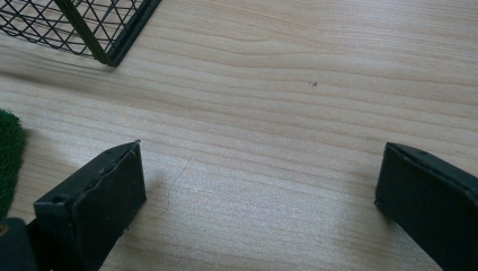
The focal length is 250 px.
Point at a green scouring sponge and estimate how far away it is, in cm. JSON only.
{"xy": [12, 132], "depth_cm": 10.2}
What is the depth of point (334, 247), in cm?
8.8
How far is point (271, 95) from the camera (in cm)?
11.8
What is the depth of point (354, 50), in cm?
13.1
